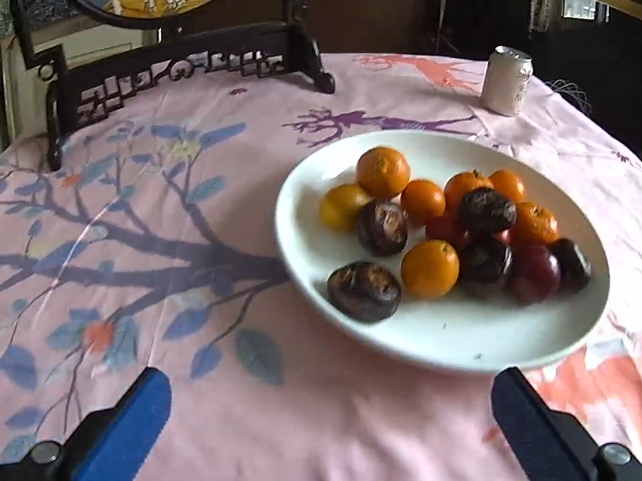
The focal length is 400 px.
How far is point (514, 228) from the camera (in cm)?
27.3
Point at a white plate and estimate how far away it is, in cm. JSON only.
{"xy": [457, 331], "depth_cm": 23.7}
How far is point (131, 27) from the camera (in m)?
0.388
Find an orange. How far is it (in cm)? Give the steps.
Position in the image: (431, 264)
Edges: (400, 269), (459, 269)
Size in pixels = 459 - 400 = 59 px
Actual size: about 3.7 cm
Depth = focal length * actual size / size in pixels = 400 * 3.7 / 59 = 25.1 cm
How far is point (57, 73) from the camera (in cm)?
37.2
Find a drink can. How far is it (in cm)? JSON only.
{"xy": [510, 69], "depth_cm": 45.4}
